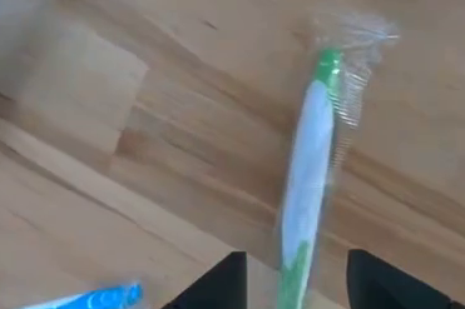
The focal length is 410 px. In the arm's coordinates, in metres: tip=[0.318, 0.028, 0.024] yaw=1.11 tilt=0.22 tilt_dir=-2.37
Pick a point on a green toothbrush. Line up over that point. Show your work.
Green toothbrush: pixel (303, 183)
Going straight down, the gripper lands at: (313, 230)
Gap right in the picture: about -0.003 m
Gap up in the picture: about 0.015 m
Picture right, in the arm's axes = (cos(yaw), sin(yaw)) = (cos(1.11), sin(1.11)) = (0.445, 0.896)
Picture up, in the arm's axes = (-sin(yaw), cos(yaw)) = (-0.896, 0.445)
Move = gap right * picture right + gap up * picture up = -0.003 * (0.445, 0.896) + 0.015 * (-0.896, 0.445) = (-0.015, 0.004) m
New position = tip + move = (0.318, 0.028) + (-0.015, 0.004) = (0.303, 0.032) m
Distance to move = sqrt((-0.015)^2 + 0.004^2) = 0.016 m
Lined up to begin with (within 0.02 m)? 0.016 < 0.02, so yes
